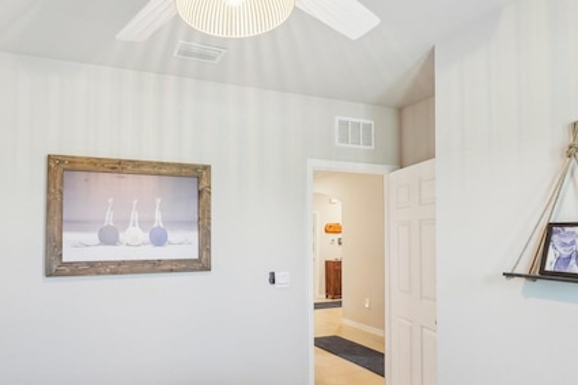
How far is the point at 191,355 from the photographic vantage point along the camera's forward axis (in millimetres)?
2520

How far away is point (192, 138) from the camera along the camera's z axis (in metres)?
2.72

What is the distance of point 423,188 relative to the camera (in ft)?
10.2

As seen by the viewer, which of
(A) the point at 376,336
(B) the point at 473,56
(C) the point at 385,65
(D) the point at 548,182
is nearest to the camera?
(D) the point at 548,182

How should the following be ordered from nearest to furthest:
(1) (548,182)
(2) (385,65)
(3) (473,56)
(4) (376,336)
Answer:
(1) (548,182) < (3) (473,56) < (2) (385,65) < (4) (376,336)

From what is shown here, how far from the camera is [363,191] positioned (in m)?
6.10

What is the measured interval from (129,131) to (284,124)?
3.75 ft

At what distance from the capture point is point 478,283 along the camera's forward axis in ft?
6.97

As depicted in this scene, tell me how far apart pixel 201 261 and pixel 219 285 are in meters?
0.21

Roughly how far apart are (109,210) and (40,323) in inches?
30.5

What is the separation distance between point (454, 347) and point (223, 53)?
2062 millimetres

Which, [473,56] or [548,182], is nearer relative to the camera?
[548,182]

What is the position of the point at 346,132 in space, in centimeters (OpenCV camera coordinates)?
(43, -46, 334)

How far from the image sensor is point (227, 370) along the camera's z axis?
2.63m

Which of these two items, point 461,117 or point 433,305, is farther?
point 433,305

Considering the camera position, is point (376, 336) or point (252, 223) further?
point (376, 336)

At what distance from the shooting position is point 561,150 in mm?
1890

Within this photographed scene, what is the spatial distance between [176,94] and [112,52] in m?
0.50

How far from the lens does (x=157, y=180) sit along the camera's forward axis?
2535mm

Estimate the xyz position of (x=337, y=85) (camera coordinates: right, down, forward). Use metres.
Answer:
(0.32, -0.74, 2.99)

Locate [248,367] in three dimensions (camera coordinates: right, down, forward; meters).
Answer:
(-0.29, 1.23, 2.71)

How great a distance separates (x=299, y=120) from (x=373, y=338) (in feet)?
12.4

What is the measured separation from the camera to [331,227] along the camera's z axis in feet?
30.5
